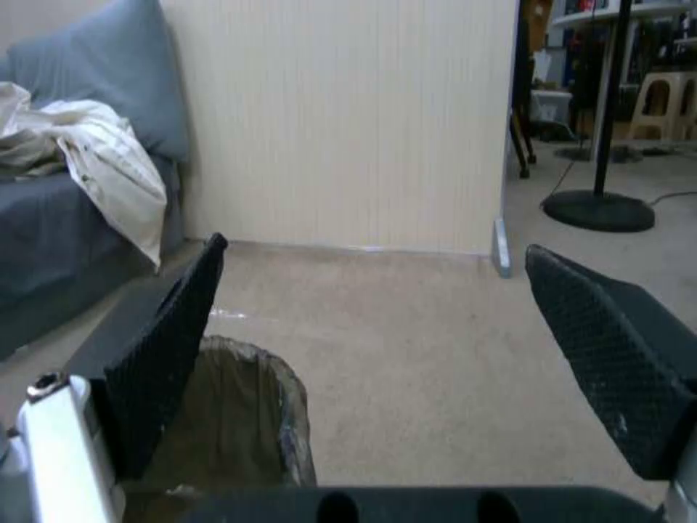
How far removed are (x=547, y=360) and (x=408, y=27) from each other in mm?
815

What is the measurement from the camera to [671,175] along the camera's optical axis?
6.684 feet

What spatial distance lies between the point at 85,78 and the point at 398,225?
1.132m

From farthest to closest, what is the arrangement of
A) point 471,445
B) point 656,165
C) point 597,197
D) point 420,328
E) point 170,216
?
point 656,165 > point 597,197 > point 170,216 > point 420,328 > point 471,445

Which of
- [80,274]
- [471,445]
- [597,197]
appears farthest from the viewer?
[597,197]

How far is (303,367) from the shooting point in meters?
0.799

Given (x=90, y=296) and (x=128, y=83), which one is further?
(x=128, y=83)

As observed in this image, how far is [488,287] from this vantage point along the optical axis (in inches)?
41.63

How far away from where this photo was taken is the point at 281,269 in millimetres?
1208

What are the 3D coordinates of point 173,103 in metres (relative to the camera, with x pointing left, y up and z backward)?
(0.614, 0.426, -1.226)

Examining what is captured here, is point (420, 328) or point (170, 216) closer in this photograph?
point (420, 328)

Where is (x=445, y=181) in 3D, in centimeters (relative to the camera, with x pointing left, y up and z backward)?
(-32.2, 21.2, -118.4)

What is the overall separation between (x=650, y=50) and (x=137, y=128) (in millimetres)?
4864

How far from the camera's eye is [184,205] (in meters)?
1.416

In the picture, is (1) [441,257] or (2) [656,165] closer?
(1) [441,257]

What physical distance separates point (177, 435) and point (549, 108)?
12.004 ft

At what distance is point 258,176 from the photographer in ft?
4.326

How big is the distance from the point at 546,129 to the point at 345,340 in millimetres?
3045

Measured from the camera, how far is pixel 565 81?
3487 millimetres

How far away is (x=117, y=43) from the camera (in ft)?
3.737

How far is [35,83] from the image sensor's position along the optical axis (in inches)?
48.59

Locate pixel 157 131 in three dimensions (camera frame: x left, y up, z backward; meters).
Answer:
(0.657, 0.345, -1.203)

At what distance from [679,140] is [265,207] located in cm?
343.4
